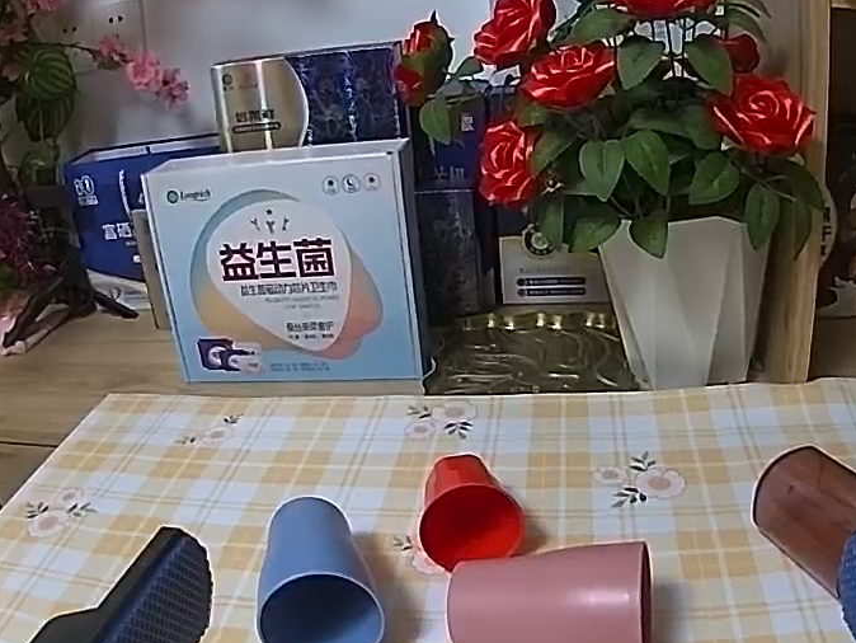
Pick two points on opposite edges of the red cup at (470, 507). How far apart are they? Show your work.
Actual size ≈ 6.1 cm
Endpoints: (419, 519), (512, 499)
Size in the image = √((512 - 419)² + (519 - 499)²) = 95 px
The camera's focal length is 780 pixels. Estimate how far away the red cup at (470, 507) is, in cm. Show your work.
Distance = focal length × actual size / size in the image = 780 × 6.1 / 95 = 50.1 cm
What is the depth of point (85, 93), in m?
0.988
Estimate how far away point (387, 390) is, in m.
0.774
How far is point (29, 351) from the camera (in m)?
0.907
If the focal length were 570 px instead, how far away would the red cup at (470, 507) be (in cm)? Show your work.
Distance = focal length × actual size / size in the image = 570 × 6.1 / 95 = 36.6 cm
